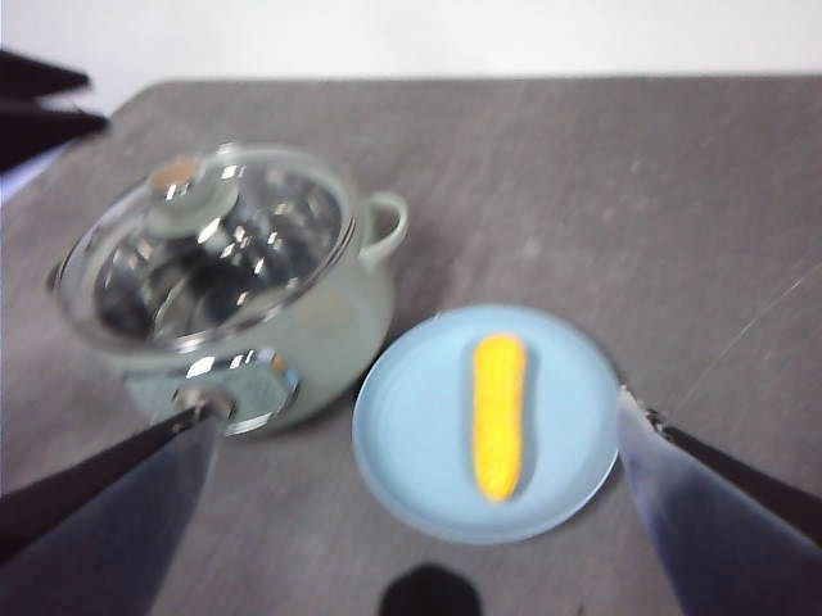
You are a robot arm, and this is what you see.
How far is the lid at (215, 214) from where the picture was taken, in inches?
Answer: 17.1 in or so.
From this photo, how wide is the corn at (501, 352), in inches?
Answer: About 1.3 in across.
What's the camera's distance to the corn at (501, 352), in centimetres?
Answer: Around 44.6 cm.
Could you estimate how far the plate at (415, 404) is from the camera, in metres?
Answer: Roughly 0.467 m from the viewpoint.
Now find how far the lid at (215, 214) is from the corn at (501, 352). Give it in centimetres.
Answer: Somewhere around 24.0 cm.
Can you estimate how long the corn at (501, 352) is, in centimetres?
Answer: I make the corn at (501, 352) about 12.8 cm.
